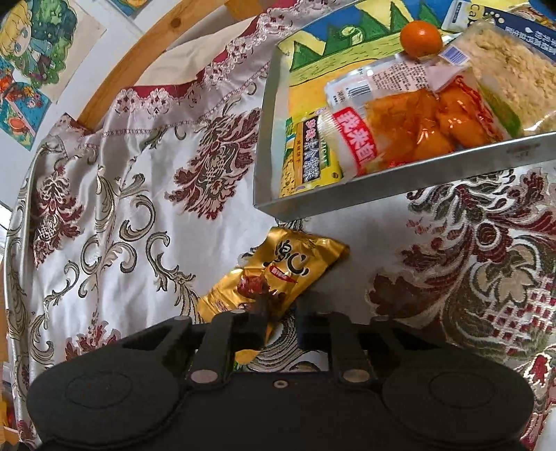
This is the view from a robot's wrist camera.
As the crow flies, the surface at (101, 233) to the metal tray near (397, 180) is 0.410 meters.
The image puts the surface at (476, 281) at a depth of 0.096 meters.
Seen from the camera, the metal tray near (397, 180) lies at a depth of 0.137 meters.
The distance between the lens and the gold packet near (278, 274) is 0.150 meters.
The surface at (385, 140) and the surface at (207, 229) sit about 0.185 meters from each other.
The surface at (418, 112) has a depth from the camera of 0.120 meters.
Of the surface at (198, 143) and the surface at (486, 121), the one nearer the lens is the surface at (486, 121).
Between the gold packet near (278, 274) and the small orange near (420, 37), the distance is 0.195 meters.
